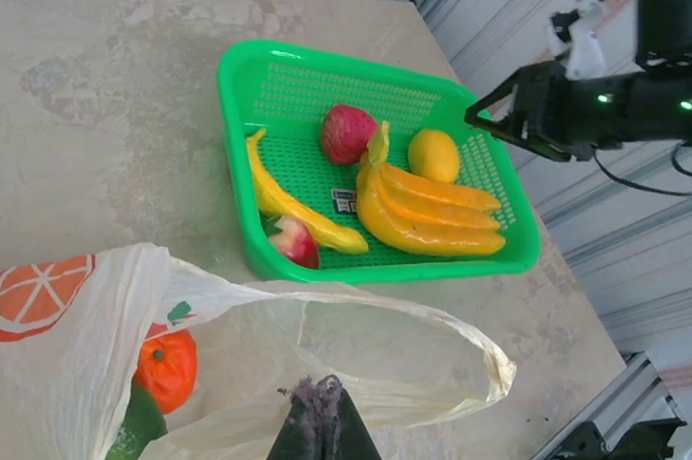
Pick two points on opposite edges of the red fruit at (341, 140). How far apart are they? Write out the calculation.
Physical size: about 6.7 cm
Edge pixels: (332, 161), (357, 108)
Size in the image = sqrt((357 - 332)^2 + (161 - 108)^2) = 59 px
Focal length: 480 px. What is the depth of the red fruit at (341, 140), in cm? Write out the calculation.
Depth = focal length * physical size / size in the image = 480 * 6.7 / 59 = 54.5 cm
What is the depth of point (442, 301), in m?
0.585
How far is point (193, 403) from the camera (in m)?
0.399
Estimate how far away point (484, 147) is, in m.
0.615
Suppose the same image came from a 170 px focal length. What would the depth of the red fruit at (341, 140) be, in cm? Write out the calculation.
Depth = focal length * physical size / size in the image = 170 * 6.7 / 59 = 19.3 cm
